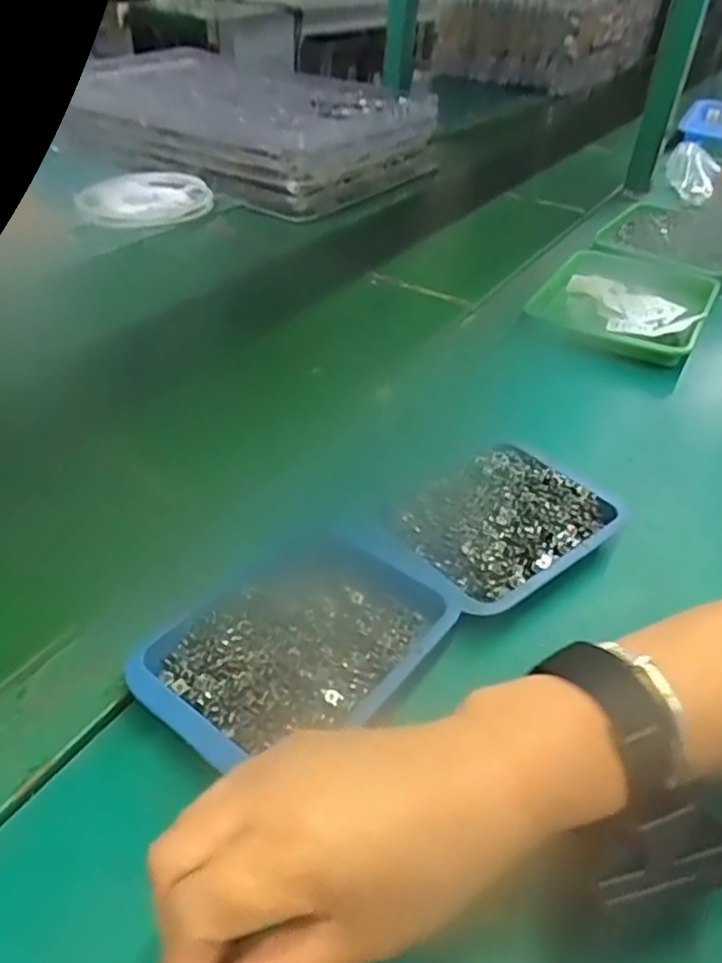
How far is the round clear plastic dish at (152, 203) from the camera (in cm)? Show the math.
Edge pixels: (74, 199), (214, 199)
Actual size ≈ 18.7 cm
Size in pixels = 214 − 74 = 140 px
Focal length ≈ 690 px
Distance = focal length × actual size / size in pixels = 690 × 18.7 / 140 = 92.2 cm
